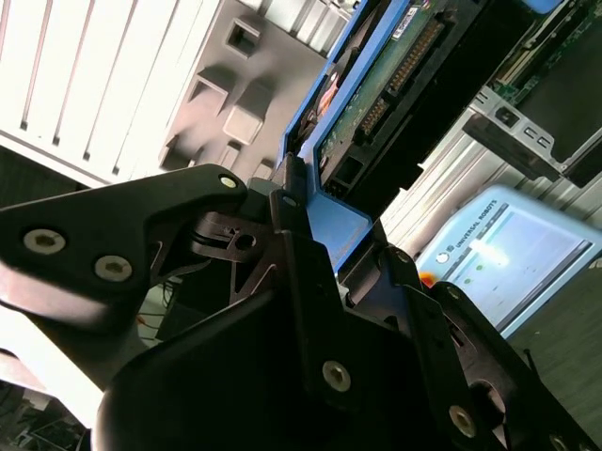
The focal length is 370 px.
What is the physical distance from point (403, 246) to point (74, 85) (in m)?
0.481

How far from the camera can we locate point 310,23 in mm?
402

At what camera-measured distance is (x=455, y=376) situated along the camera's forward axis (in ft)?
0.267

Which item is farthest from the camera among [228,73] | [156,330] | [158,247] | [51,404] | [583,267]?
[51,404]

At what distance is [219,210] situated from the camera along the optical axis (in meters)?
0.103

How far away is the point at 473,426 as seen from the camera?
0.072m

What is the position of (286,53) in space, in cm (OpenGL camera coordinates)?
(-1.5, 19.0, -41.3)

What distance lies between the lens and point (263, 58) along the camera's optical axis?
1.369ft

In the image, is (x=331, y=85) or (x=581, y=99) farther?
(x=581, y=99)

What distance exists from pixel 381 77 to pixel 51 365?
0.122 metres

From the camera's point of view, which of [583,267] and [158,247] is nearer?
[158,247]

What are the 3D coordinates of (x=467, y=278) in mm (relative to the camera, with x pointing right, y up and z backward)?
(244, -81, -542)

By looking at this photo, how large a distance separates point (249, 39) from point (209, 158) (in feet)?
0.498

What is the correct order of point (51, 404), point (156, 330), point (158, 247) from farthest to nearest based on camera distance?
point (51, 404) → point (156, 330) → point (158, 247)

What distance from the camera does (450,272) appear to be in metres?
0.531

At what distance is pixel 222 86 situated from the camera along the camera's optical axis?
40.2cm

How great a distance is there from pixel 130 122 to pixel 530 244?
1.838ft

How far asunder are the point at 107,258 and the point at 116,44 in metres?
0.440

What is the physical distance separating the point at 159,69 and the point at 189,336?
0.439 metres

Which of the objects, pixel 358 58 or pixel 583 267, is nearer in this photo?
pixel 358 58

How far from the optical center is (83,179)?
505mm

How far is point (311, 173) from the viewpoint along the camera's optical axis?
0.473 ft

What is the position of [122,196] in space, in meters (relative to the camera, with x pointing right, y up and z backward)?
(-0.040, 0.006, -0.084)
